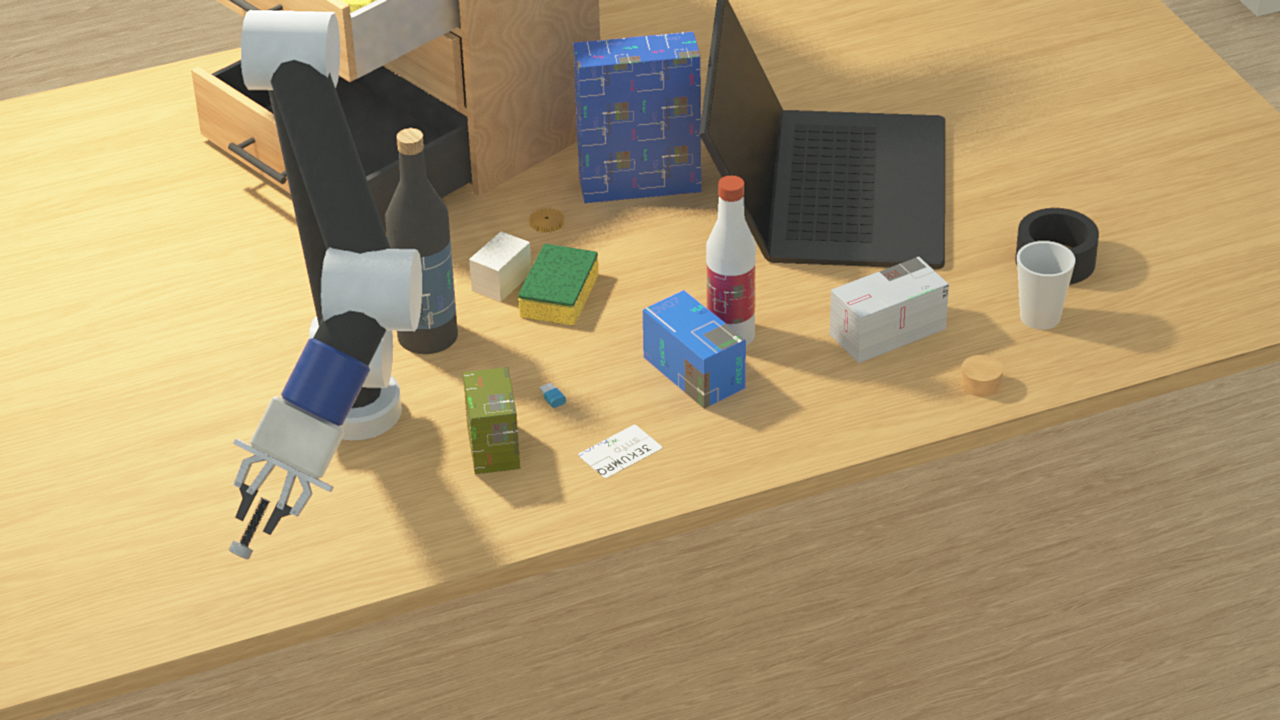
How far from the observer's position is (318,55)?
2.681m

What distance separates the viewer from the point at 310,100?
266.8cm

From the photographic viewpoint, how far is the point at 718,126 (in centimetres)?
333.7

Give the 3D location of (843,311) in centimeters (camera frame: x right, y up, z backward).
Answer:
(24.9, 5.9, -322.7)

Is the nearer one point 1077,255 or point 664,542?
point 1077,255

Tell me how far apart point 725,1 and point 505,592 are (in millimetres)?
1036

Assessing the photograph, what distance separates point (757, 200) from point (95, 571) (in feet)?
3.226

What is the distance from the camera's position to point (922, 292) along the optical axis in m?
3.228

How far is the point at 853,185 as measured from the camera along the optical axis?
350.5cm

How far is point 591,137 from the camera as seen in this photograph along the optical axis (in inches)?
135.47

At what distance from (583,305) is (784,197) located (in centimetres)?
33.9

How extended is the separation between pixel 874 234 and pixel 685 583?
0.846 meters

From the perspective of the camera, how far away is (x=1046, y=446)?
4.287 m

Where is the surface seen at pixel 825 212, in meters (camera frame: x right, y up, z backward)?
(0.243, 0.193, -3.459)

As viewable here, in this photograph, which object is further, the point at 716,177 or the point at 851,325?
the point at 716,177

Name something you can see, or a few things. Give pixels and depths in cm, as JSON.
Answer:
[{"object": "box", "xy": [638, 116], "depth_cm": 343.0}]

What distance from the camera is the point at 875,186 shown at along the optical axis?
350.4 centimetres

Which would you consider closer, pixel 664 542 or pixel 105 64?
pixel 664 542
